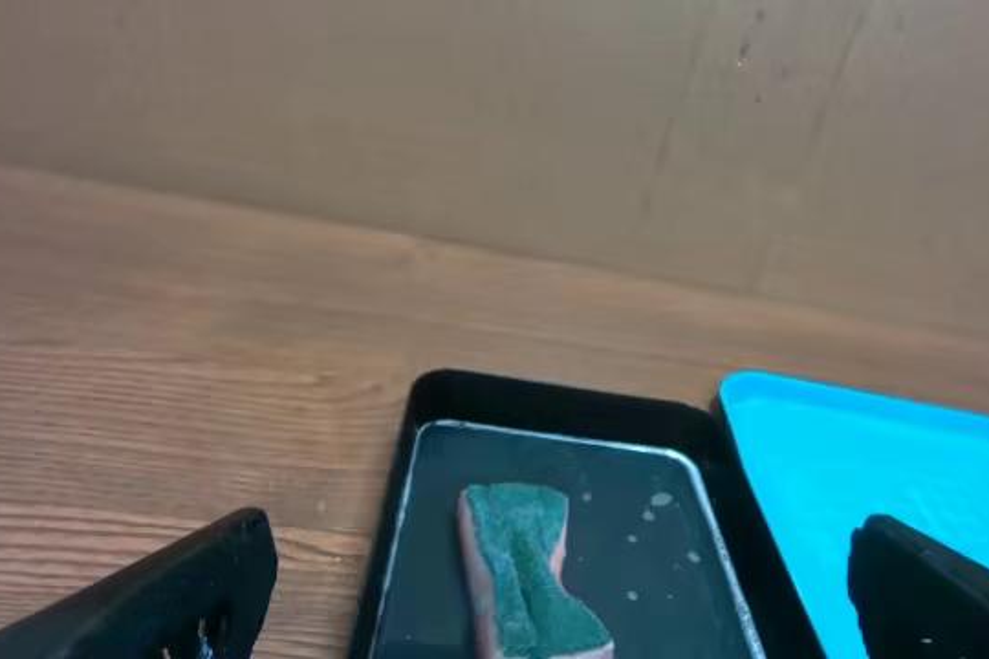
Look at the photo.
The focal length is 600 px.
Operator: distance from fingertips to the black tray located at (475, 399)? (Unit: cm)
Robot: 26.5 cm
Operator: The sponge located at (535, 623) — how much sideways and how much up or down to line up? (Unit: cm)
Robot: left 1.1 cm, then down 13.5 cm
Operator: Along the approach direction, how far must the gripper still advance to reach the sponge located at (535, 623)? (Unit: cm)
Robot: 8.9 cm
